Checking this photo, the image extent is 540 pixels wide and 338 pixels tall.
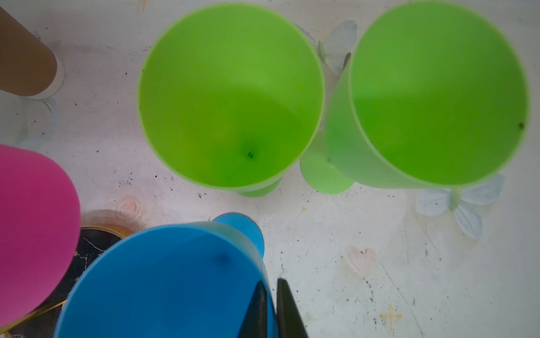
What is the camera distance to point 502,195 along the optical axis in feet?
0.828

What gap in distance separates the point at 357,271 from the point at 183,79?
0.251 metres

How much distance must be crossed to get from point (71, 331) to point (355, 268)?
24.4 centimetres

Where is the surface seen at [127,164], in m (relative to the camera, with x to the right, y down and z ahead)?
(-0.175, -0.005, 0.254)

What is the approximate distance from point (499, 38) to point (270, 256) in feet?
0.772

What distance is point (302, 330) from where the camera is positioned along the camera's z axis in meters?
0.064

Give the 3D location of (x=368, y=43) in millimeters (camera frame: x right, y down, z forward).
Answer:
(50, -60, 105)

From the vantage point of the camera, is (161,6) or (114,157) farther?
(161,6)

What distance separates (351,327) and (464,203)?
7.77 inches

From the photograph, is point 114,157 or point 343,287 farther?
point 114,157

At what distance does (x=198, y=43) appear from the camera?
0.350 ft

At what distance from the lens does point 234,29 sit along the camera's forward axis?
10.7cm

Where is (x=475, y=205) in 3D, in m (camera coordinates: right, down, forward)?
(0.254, 0.042, 0.250)

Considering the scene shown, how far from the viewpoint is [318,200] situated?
249mm

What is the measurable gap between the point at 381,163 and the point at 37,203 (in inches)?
5.92

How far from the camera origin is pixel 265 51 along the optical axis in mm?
118

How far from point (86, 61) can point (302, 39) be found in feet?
1.049

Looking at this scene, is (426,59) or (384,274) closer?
(426,59)

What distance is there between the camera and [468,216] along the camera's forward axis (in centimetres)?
24.8

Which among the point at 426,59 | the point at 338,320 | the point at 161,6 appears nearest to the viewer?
the point at 426,59

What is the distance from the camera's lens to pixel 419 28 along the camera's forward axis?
11.0cm

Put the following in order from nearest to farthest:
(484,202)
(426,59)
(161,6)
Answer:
(426,59)
(484,202)
(161,6)

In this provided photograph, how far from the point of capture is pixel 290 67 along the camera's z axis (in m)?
0.116
